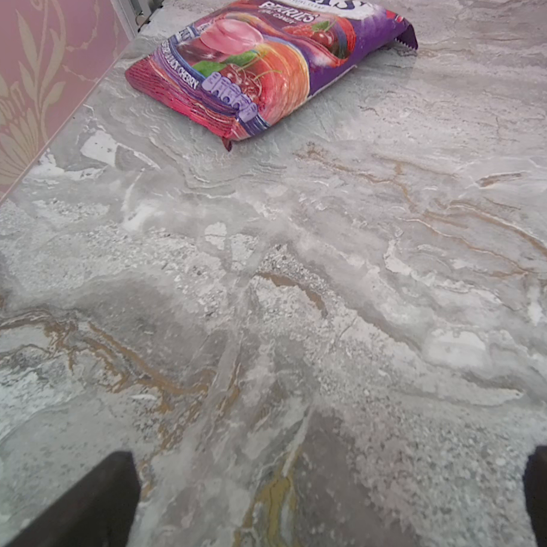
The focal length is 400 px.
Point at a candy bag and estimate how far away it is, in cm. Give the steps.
Position in the image: (254, 57)
Edge pixels: (171, 107), (365, 2)
Apparent span = sqrt((365 - 171)**2 + (107 - 2)**2) = 221 px
Real span ~ 14.1 cm
Distance from the camera = focal length * real span / apparent span = 400 * 14.1 / 221 = 25.5 cm
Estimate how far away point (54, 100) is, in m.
0.329
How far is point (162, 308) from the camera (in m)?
0.181
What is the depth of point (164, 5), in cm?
38.0
